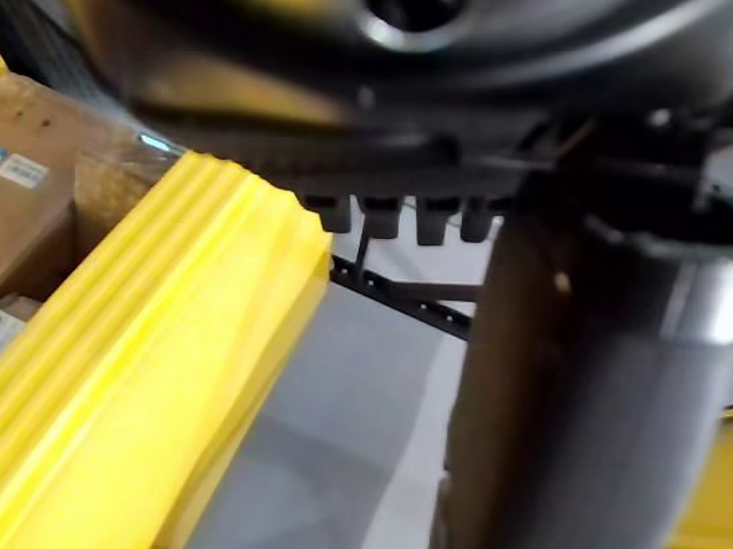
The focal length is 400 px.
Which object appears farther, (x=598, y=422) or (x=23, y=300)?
(x=23, y=300)

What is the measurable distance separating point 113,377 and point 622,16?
0.820 feet

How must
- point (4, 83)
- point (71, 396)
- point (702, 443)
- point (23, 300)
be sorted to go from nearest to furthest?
point (702, 443)
point (71, 396)
point (23, 300)
point (4, 83)

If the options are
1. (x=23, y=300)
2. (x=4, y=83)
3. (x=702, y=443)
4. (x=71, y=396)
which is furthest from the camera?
(x=4, y=83)

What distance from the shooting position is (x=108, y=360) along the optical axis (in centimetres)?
21.2

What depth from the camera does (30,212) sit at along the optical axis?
466 mm

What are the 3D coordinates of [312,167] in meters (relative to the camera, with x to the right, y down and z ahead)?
(-0.008, -0.015, 0.060)

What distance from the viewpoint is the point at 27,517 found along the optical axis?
0.614 feet

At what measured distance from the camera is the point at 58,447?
0.640 feet

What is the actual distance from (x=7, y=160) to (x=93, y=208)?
118mm

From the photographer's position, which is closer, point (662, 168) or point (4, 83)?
point (662, 168)

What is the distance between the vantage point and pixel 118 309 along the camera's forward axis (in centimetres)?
22.4

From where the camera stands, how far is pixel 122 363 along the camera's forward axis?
0.22 metres

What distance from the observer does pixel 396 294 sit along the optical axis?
2.529 ft

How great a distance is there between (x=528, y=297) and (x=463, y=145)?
0.02 m

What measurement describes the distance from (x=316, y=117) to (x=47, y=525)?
0.27m

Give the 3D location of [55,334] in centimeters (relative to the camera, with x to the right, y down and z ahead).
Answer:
(-15.8, 3.2, 21.4)

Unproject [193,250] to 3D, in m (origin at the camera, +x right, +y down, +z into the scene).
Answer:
(-0.100, -0.013, 0.246)

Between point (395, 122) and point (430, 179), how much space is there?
0.01 metres

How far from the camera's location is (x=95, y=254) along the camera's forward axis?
24.2cm

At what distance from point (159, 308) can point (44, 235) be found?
32.9 centimetres

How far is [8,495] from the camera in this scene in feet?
0.59

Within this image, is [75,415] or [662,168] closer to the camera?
[662,168]
